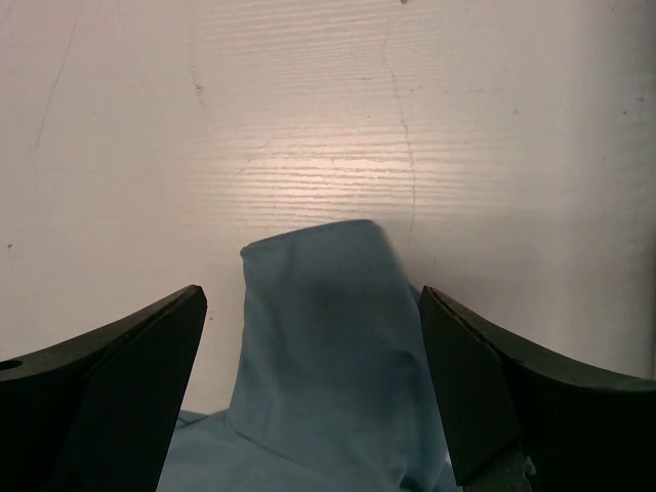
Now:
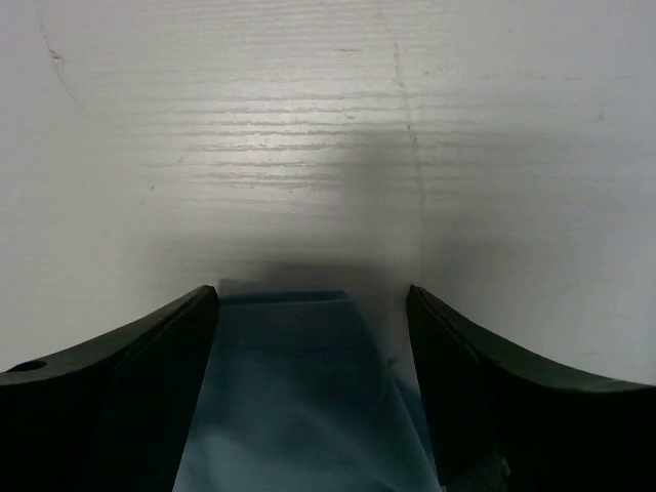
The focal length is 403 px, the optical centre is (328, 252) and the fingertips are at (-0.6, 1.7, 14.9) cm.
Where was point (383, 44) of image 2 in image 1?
[386, 75]
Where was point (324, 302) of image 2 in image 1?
[352, 229]
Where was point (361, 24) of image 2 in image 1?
[373, 64]
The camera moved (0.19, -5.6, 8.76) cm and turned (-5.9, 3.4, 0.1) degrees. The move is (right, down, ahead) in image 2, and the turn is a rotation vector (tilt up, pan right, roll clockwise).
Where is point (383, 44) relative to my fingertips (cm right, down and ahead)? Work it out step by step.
Match in image 1: (386, 75)
Lens distortion: small
Without the rotation = (386, 75) rotated by (5.9, -3.4, -0.1) degrees = (364, 24)
Parallax in y = 24 − 44 = -20 px
Pixels from centre = 24 − 252 = -228 px
Depth = (focal length × move down − pixels from centre × move ahead) ÷ parallax = (403 × (-5.6) − (-228) × 8.76) ÷ (-20) = (-2256.8 − (-1997.28)) ÷ (-20) = -259.52 ÷ (-20) = 13.0 cm
Right of the camera = (x − centre x) × depth ÷ focal length = (383 − 328) × 13.0 ÷ 403 = 1.8 cm
Down from the camera = (y − centre y) × depth ÷ focal length = (44 − 252) × 13.0 ÷ 403 = -6.7 cm
Offset = (right, down, depth) − fingertips = (1.8, -6.7, 13.0) − (-0.6, 1.7, 14.9) = (2.4, -8.4, -1.9) cm
Between the fingers? no
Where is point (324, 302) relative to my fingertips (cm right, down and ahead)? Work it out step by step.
Match in image 1: (352, 229)
Lens distortion: small
Without the rotation = (352, 229) rotated by (5.9, -3.4, -0.1) degrees = (328, 187)
Parallax in y = 187 − 302 = -115 px
Pixels from centre = 187 − 252 = -65 px
Depth = (focal length × move down − pixels from centre × move ahead) ÷ parallax = (403 × (-5.6) − (-65) × 8.76) ÷ (-115) = (-2256.8 − (-569.4)) ÷ (-115) = -1687.4 ÷ (-115) = 14.7 cm
Right of the camera = (x − centre x) × depth ÷ focal length = (324 − 328) × 14.7 ÷ 403 = -0.1 cm
Down from the camera = (y − centre y) × depth ÷ focal length = (302 − 252) × 14.7 ÷ 403 = 1.8 cm
Offset = (right, down, depth) − fingertips = (-0.1, 1.8, 14.7) − (-0.6, 1.7, 14.9) = (0.5, 0.1, -0.2) cm
Between the fingers? yes
